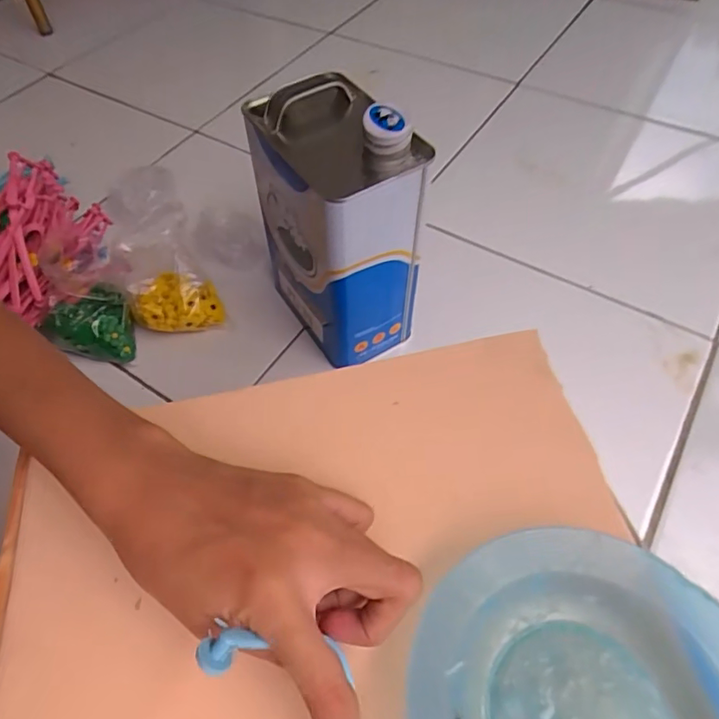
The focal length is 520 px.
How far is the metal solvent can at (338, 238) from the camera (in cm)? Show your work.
Edges: (319, 73), (373, 359)
Real span ≈ 29.7 cm
Apparent span = √((373 - 319)² + (359 - 73)²) = 291 px
Depth = focal length × real span / apparent span = 520 × 29.7 / 291 = 53.1 cm
